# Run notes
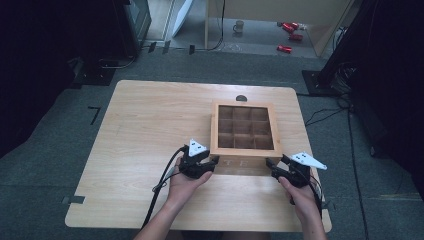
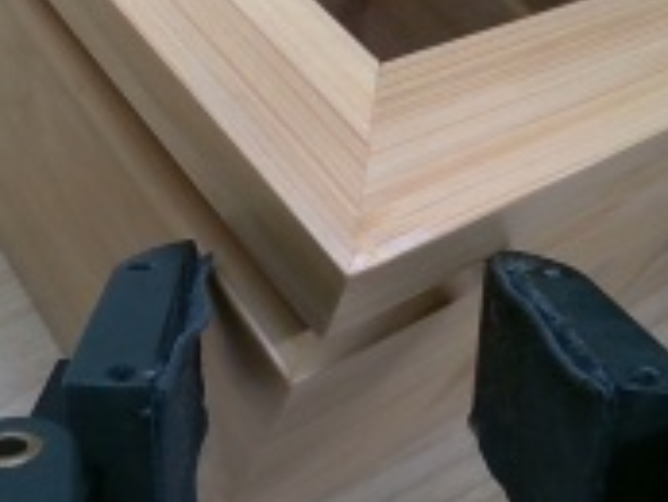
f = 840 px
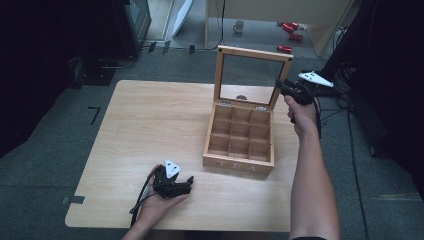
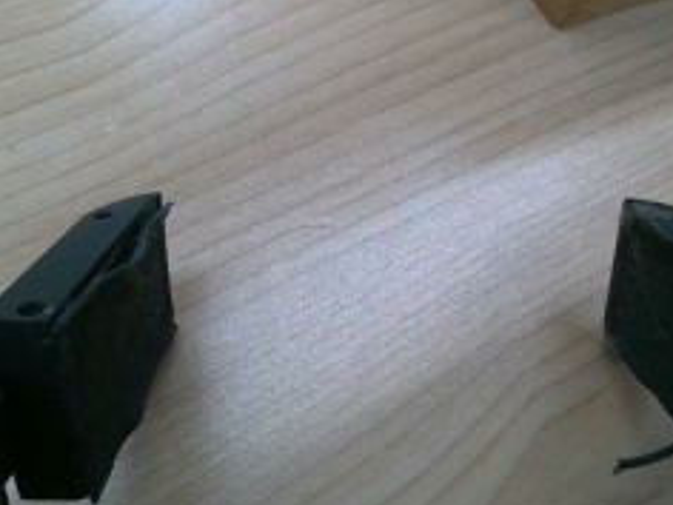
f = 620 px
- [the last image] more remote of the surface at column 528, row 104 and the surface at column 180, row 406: The surface at column 528, row 104.
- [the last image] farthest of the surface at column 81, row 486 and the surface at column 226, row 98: The surface at column 226, row 98.
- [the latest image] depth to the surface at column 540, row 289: 4 in.
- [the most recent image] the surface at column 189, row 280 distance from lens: 4 in.
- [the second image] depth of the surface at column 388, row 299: 4 in.
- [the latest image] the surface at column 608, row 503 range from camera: 4 in.
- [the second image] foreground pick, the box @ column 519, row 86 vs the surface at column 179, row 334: The surface at column 179, row 334.
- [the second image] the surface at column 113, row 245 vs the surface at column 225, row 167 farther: The surface at column 113, row 245.
